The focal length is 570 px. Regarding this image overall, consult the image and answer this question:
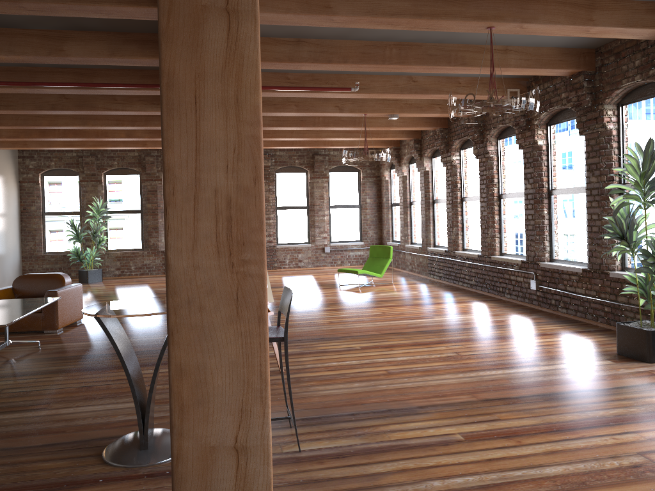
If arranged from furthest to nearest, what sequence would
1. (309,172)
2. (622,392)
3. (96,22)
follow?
1. (309,172)
2. (96,22)
3. (622,392)

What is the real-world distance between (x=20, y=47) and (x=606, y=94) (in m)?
6.43

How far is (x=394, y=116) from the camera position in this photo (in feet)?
31.1

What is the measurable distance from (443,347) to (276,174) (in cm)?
1016

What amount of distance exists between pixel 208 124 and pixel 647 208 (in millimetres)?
4963

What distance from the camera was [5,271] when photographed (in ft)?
42.6

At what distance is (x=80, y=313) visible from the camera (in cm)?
821

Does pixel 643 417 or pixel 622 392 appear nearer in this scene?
pixel 643 417

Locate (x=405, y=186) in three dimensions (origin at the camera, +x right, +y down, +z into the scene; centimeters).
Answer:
(192, -82, 1403)

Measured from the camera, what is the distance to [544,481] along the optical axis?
9.95 ft

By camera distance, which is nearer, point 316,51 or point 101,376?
point 101,376

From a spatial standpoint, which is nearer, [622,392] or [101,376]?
[622,392]

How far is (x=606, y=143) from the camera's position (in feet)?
22.5

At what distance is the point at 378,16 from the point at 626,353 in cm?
396

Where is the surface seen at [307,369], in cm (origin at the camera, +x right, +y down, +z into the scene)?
(-19, 143, 539)

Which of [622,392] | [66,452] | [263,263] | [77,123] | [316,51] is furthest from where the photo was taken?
[77,123]

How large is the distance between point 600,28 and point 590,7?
8.7 inches

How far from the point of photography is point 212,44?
5.44 feet

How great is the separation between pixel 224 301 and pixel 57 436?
295 centimetres

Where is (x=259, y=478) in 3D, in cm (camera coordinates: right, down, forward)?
(-20, 77, 168)

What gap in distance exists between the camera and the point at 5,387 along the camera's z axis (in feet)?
16.6

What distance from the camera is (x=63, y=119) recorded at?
9.78m

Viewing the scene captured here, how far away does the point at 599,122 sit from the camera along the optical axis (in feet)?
22.4
